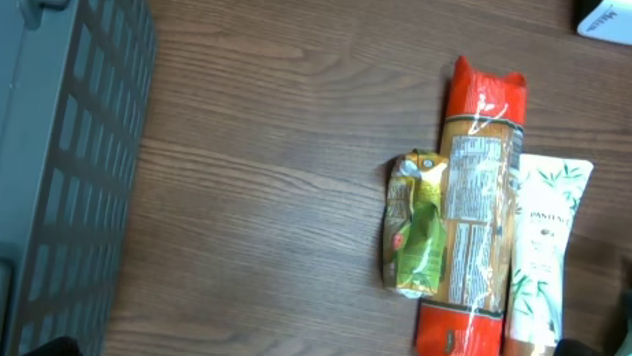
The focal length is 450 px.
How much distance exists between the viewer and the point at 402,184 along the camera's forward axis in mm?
406

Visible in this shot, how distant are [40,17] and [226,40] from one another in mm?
290

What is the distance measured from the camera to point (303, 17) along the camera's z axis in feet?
1.531

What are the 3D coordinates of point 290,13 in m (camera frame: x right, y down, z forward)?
(-0.026, -0.169, 0.466)

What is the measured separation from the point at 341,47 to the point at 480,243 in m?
0.239

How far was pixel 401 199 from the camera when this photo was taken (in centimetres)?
40.9

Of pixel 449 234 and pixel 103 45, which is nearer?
pixel 103 45

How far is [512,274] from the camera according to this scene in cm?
41.6

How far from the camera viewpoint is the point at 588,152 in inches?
18.93

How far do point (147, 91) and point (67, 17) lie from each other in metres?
0.220

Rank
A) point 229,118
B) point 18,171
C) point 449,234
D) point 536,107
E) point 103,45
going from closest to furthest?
point 18,171 → point 103,45 → point 449,234 → point 229,118 → point 536,107

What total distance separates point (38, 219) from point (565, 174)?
1.477 ft

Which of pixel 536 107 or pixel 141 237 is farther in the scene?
pixel 536 107

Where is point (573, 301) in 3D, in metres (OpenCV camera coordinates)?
(0.267, 0.128, 0.453)

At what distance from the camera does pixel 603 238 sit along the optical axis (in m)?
0.468

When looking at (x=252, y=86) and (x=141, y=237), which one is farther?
(x=252, y=86)

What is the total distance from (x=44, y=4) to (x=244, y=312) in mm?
313

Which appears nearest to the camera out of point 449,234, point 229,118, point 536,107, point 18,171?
point 18,171

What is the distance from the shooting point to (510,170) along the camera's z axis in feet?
1.401

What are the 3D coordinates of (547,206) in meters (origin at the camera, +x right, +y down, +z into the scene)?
(0.224, 0.027, 0.430)

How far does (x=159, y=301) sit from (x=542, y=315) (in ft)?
1.161

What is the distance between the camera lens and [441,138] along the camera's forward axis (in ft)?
1.516

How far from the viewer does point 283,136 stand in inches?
17.53
